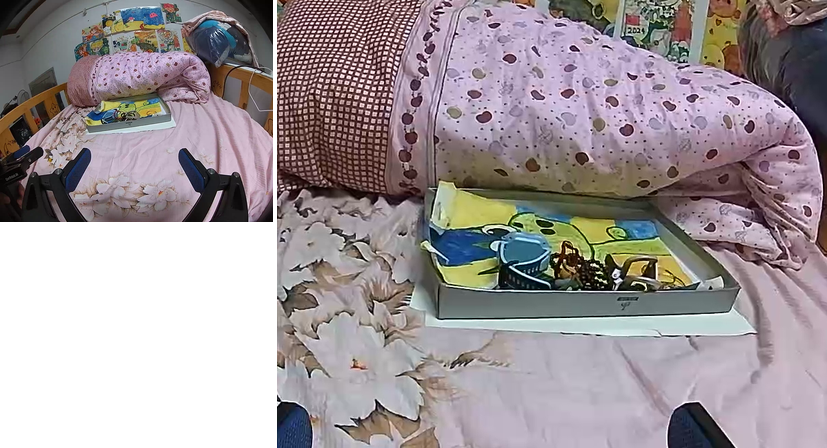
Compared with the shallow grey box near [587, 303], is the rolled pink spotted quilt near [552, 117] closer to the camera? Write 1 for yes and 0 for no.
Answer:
0
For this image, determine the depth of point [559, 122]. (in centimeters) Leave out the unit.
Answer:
54.1
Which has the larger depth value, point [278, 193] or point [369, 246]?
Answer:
point [278, 193]
